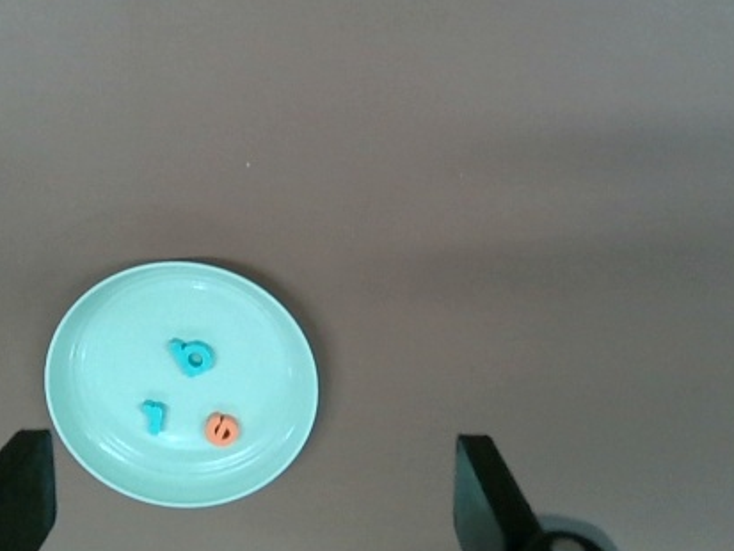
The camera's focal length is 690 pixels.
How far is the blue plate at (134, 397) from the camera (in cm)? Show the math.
Real size ≈ 19.6 cm
Edge pixels: (47, 384), (317, 384)
Size in the image = 317 − 47 = 270 px
Distance = focal length × real size / size in the image = 690 × 19.6 / 270 = 50.1 cm
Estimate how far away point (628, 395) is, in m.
0.519
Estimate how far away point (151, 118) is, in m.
0.471
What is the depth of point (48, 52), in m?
0.461
